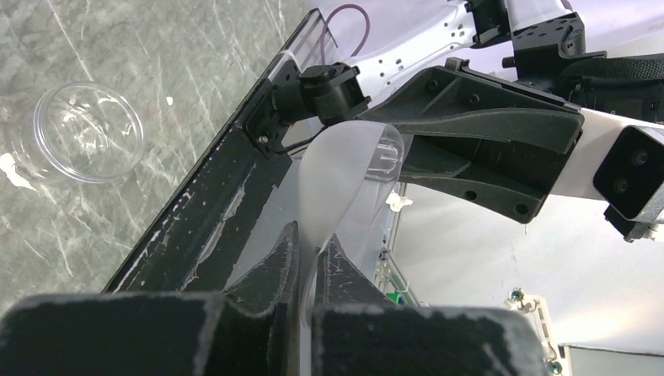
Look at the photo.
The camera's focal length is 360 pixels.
(1) Which of the surface at <618, 249> and the surface at <136, 233> is at the front, depth-wise?
Solution: the surface at <136, 233>
(2) Which of the surface at <306, 8> and the surface at <182, 326> is at the front, depth-wise?
Solution: the surface at <182, 326>
(3) Which of the surface at <527, 8> and the surface at <83, 229> is at the front, depth-wise?
Solution: the surface at <83, 229>
(4) depth from camera for the surface at <51, 24>
Solution: roughly 13.0 inches
(5) The surface at <618, 249> and the surface at <182, 326>: distance?
Solution: roughly 67.9 inches
(6) What distance is there between the surface at <51, 24> and the surface at <306, 8>?
Solution: roughly 19.5 inches
